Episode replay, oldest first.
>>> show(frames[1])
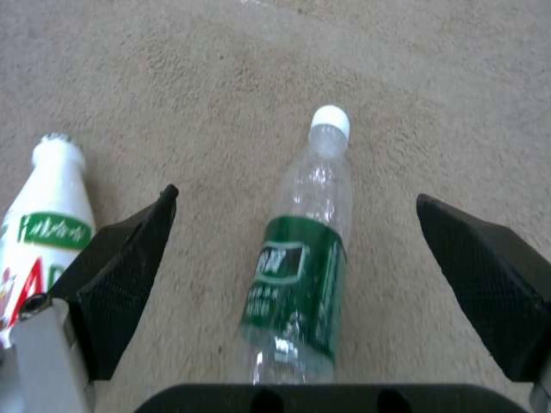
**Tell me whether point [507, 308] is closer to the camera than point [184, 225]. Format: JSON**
{"value": true}

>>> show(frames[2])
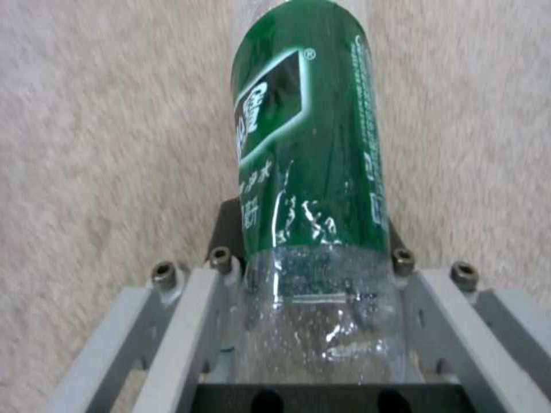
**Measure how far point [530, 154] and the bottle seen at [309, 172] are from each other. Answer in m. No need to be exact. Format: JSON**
{"value_m": 0.14}

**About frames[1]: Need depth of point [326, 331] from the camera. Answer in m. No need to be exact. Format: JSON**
{"value_m": 0.15}

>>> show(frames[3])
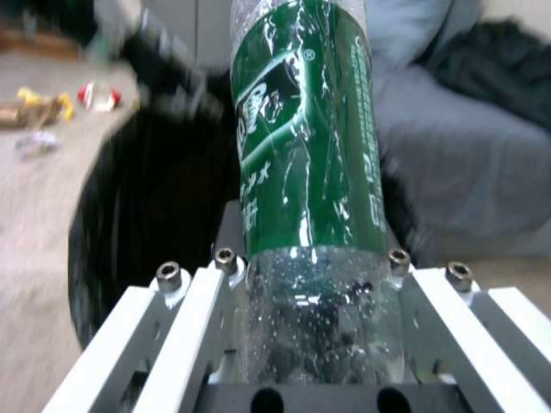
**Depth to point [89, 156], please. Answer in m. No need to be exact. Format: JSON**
{"value_m": 0.87}

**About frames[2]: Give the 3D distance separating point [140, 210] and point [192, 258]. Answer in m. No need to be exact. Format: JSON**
{"value_m": 0.03}

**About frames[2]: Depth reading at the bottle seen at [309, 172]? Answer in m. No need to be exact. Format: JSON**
{"value_m": 0.09}

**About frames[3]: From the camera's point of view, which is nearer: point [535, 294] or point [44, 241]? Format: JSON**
{"value": "point [44, 241]"}

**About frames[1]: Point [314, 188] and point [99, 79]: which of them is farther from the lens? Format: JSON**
{"value": "point [99, 79]"}

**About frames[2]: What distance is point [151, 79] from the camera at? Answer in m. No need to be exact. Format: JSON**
{"value_m": 0.15}

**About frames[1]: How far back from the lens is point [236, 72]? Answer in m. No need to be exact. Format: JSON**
{"value_m": 0.27}

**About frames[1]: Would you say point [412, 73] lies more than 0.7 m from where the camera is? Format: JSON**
{"value": false}

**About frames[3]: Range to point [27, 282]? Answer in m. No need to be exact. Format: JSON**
{"value_m": 0.52}

